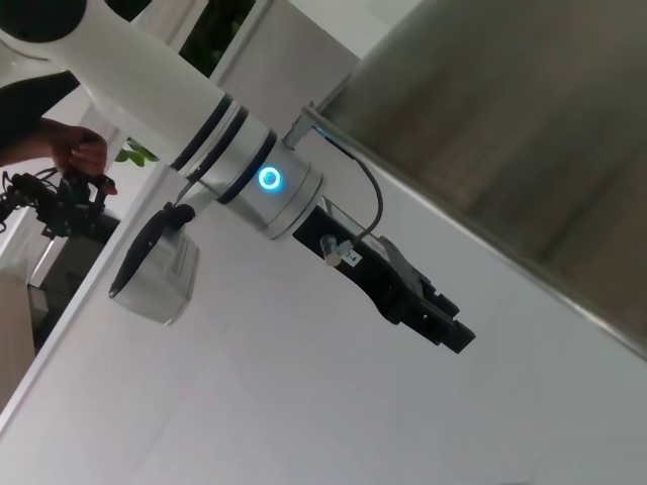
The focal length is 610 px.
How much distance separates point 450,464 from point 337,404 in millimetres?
147

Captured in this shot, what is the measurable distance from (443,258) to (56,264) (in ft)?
11.897

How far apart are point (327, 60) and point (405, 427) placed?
1.850ft

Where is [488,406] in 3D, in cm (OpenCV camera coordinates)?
(17.2, 16.2, 62.1)

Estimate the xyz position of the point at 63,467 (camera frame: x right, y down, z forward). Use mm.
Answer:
(-420, 369, 1030)

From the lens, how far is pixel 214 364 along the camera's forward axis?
0.875m

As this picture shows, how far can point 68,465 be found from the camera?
102.4 cm

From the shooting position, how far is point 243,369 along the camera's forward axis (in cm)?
83.7

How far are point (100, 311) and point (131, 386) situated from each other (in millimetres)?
181

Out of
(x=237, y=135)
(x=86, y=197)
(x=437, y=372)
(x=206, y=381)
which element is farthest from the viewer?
(x=86, y=197)

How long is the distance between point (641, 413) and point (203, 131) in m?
0.443

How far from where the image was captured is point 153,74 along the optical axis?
39.6 centimetres

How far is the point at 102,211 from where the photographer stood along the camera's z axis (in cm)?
161.1

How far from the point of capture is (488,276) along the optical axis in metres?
0.656

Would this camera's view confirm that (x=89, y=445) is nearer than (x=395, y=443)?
No

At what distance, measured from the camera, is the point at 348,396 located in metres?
0.714

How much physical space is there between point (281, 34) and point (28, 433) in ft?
2.748

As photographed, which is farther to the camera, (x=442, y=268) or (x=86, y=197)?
(x=86, y=197)

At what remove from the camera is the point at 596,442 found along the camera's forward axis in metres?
0.569

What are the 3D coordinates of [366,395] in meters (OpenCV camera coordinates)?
(0.056, 0.171, 0.699)

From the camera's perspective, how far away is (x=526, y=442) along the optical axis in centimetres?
59.4

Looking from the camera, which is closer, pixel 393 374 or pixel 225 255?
pixel 393 374

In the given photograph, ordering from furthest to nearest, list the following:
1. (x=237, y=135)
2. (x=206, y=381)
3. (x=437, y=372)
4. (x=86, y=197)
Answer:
1. (x=86, y=197)
2. (x=206, y=381)
3. (x=437, y=372)
4. (x=237, y=135)
